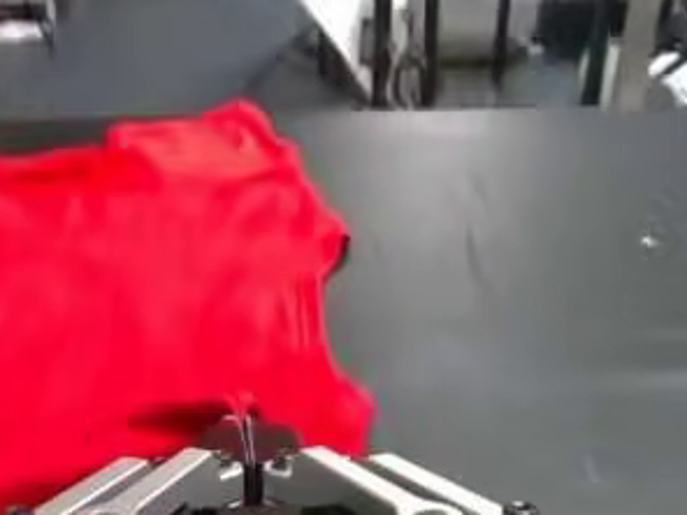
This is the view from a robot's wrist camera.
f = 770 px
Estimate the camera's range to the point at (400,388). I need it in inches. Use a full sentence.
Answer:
Along the camera's viewing axis, the point at (400,388) is 15.0 inches out.
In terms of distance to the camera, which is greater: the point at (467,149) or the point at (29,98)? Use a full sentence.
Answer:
Between the point at (467,149) and the point at (29,98), the more distant from the lens is the point at (29,98).
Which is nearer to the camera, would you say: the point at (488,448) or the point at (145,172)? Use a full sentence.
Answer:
In this photo, of the point at (488,448) and the point at (145,172), the one closer to the camera is the point at (488,448).
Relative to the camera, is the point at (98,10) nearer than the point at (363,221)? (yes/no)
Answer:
no
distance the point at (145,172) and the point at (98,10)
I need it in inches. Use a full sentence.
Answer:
Between the point at (145,172) and the point at (98,10), the distance is 194.7 inches.
